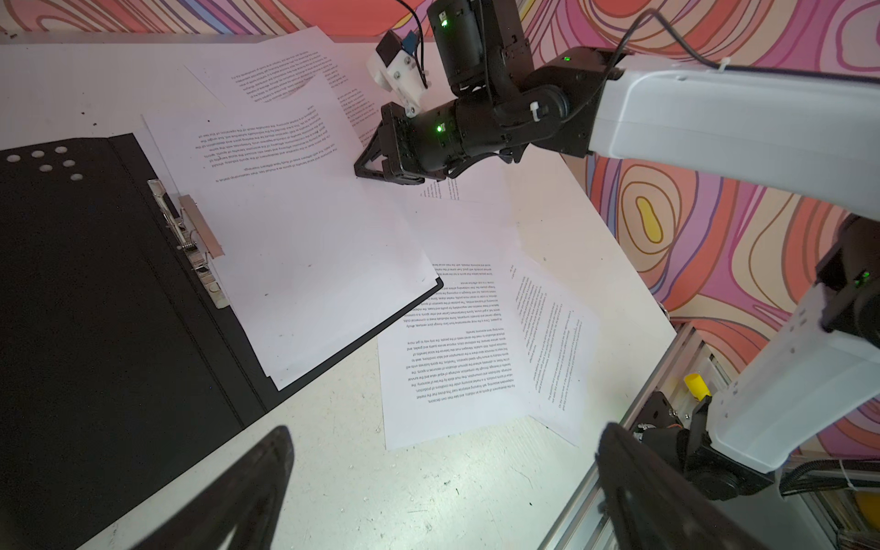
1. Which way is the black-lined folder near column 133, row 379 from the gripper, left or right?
left
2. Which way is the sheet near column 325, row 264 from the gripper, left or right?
left
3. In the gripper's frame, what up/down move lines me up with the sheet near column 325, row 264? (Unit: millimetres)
67 down
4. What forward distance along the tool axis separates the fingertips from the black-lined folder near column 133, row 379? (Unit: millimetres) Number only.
129
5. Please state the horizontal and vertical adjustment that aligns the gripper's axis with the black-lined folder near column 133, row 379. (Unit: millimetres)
252 to the left, 101 down
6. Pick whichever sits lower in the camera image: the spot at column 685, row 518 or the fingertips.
the spot at column 685, row 518
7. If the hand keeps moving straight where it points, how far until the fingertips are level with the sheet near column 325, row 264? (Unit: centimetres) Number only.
26.1
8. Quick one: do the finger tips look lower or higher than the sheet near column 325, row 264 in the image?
lower
